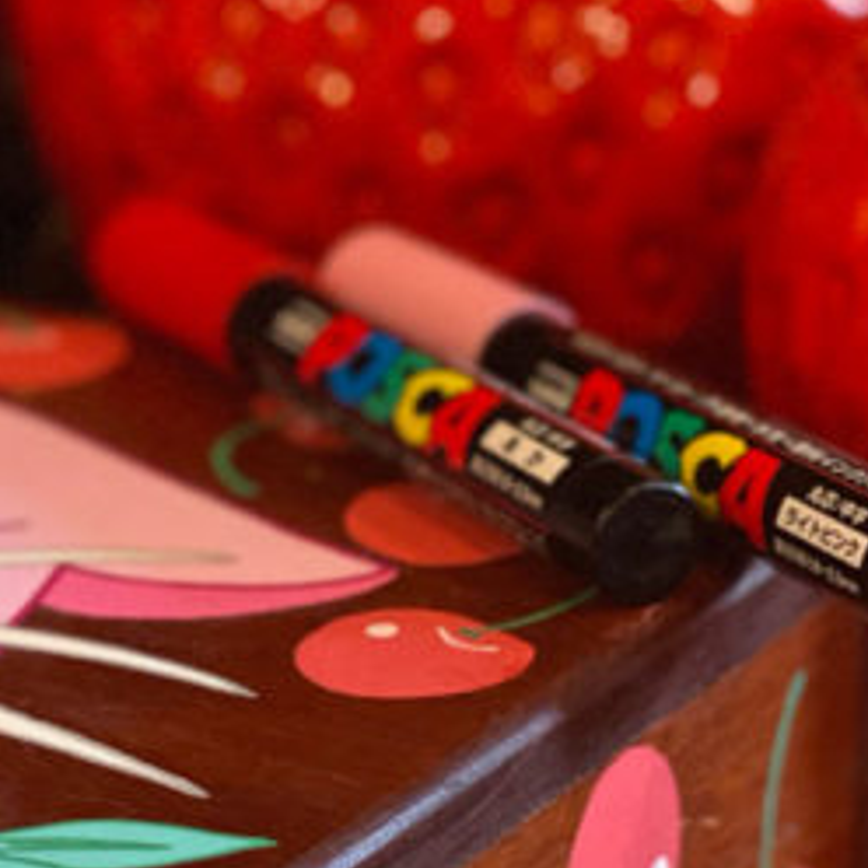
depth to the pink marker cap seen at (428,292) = 65 cm
